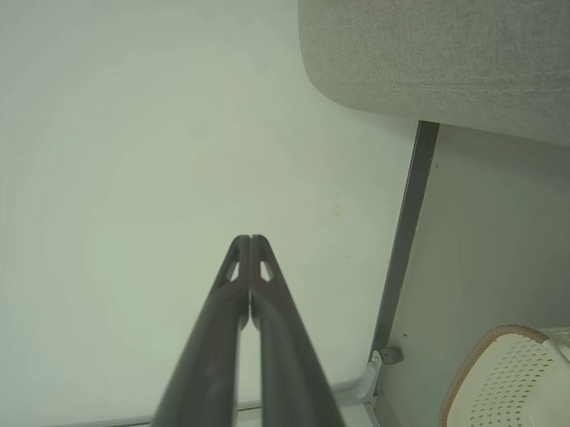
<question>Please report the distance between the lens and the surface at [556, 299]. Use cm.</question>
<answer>~44.4 cm</answer>
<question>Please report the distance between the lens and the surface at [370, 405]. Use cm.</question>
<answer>~92.1 cm</answer>
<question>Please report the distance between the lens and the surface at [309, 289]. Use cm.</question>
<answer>~76.7 cm</answer>
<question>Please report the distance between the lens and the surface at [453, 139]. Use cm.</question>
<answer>~63.3 cm</answer>
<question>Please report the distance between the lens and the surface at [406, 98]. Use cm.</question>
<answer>~25.7 cm</answer>
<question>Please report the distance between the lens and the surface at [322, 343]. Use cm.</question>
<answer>~85.8 cm</answer>
